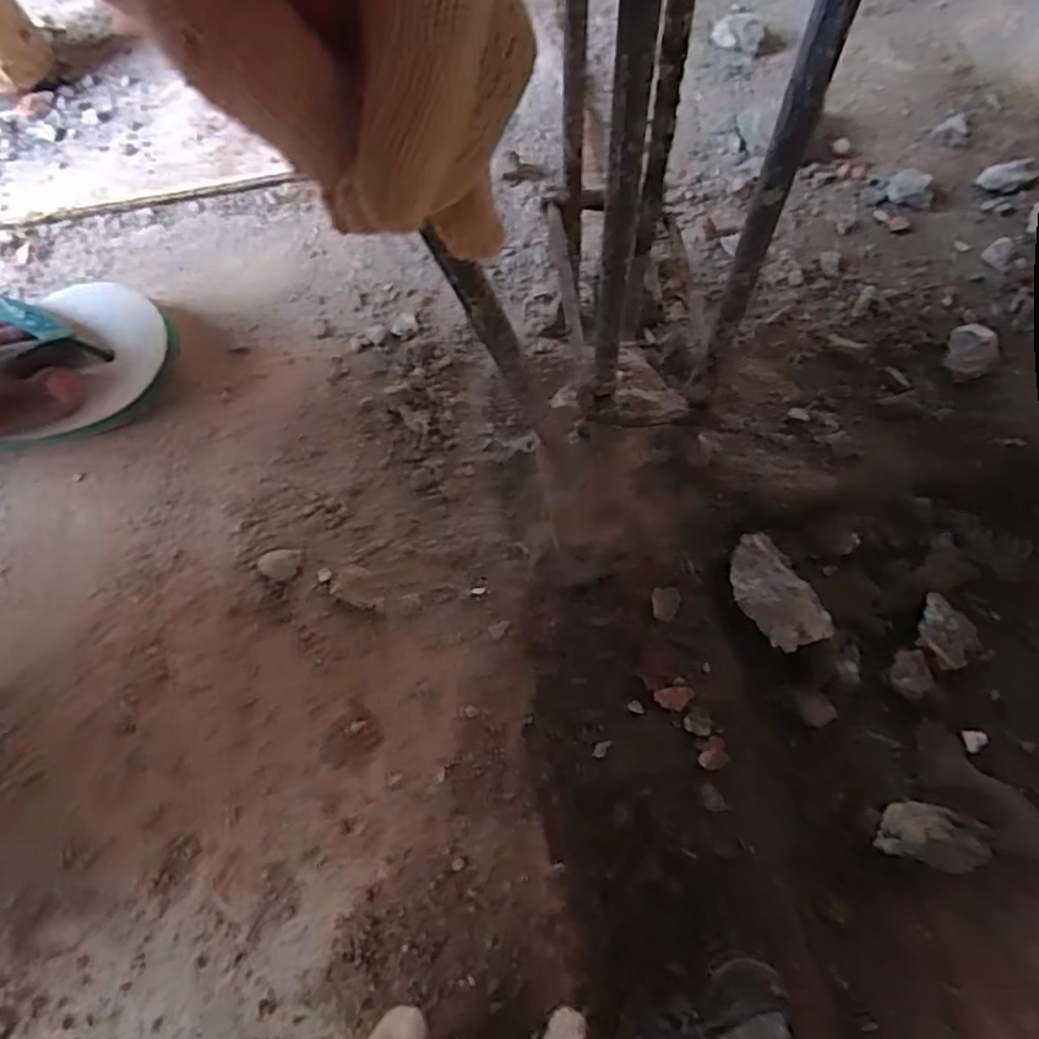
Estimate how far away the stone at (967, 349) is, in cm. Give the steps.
Edges: (970, 323), (970, 380)
Actual size: about 4.0 cm
Apparent size = 380 - 323 = 57 px
Focal length: about 720 px
Depth = focal length * actual size / apparent size = 720 * 4.0 / 57 = 50.5 cm
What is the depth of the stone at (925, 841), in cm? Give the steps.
Edges: (880, 819), (992, 854)
Actual size: about 6.6 cm
Apparent size = sqrt((992 - 880)^2 + (854 - 819)^2) = 117 px
Depth = focal length * actual size / apparent size = 720 * 6.6 / 117 = 40.6 cm
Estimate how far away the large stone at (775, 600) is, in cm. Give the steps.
Edges: (742, 536), (830, 638)
Actual size: about 8.6 cm
Apparent size = sqrt((830 - 742)^2 + (638 - 536)^2) = 135 px
Depth = focal length * actual size / apparent size = 720 * 8.6 / 135 = 45.9 cm
